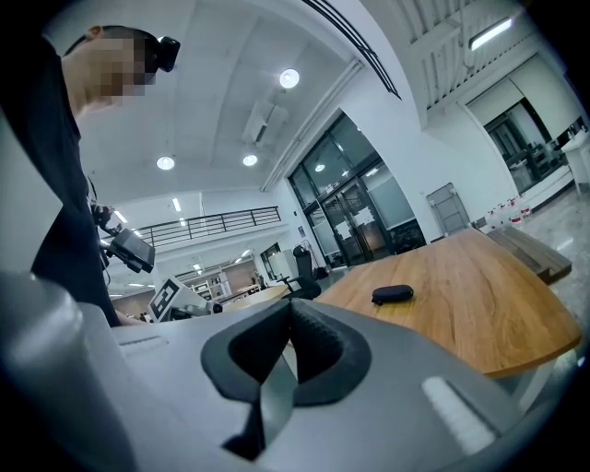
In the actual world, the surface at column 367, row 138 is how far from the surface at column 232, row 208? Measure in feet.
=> 16.5 ft.
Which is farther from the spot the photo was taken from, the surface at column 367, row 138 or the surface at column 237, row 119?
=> The surface at column 237, row 119.
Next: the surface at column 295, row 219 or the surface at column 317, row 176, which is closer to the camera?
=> The surface at column 317, row 176.
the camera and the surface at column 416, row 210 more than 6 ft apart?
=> Yes.
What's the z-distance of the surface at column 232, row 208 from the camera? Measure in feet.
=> 17.2 ft.
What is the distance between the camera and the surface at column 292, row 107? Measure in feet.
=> 11.4 ft.
